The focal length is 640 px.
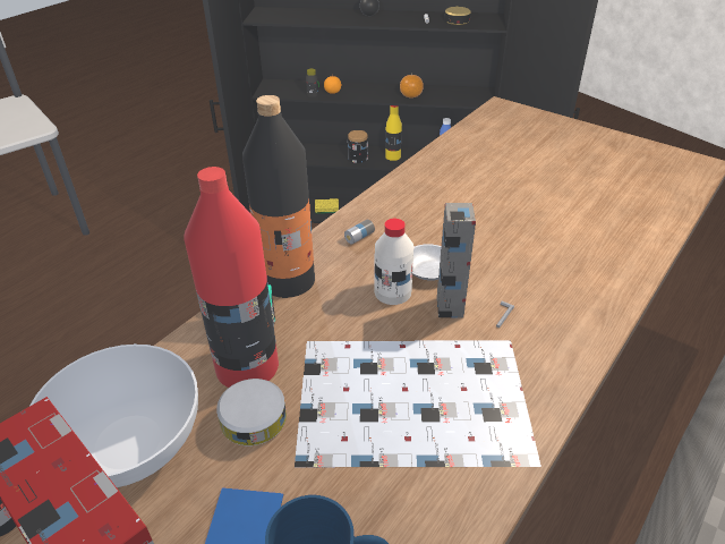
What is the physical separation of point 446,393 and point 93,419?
0.459 m

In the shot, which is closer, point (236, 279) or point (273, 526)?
point (273, 526)

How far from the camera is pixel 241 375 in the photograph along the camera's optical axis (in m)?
0.840

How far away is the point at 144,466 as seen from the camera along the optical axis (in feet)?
2.266

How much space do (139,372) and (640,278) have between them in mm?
778

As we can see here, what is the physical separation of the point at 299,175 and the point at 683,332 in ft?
5.681

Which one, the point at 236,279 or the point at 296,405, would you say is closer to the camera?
the point at 236,279

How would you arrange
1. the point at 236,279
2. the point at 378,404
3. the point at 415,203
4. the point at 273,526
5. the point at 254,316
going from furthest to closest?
the point at 415,203
the point at 378,404
the point at 254,316
the point at 236,279
the point at 273,526

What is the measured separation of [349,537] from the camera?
613 mm

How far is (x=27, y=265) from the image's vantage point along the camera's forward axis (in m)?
2.430

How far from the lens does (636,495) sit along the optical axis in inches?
65.61

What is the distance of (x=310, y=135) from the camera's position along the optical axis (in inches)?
100.82

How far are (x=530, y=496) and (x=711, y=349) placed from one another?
1.626m

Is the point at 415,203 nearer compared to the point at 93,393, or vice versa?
the point at 93,393

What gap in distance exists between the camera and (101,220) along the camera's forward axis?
265.7 centimetres

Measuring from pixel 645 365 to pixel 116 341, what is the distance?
67.69 inches

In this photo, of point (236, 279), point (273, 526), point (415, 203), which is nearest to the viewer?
point (273, 526)

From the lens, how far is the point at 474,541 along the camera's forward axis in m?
0.694

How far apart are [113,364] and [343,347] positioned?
310 mm

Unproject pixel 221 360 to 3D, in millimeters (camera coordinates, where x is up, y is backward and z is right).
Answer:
(-116, -830, -184)

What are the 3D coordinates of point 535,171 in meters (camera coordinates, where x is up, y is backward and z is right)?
(0.203, -1.287, 0.350)

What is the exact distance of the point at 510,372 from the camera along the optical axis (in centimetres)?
87.9

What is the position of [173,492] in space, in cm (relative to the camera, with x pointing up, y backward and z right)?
(-25.8, -74.3, -22.0)
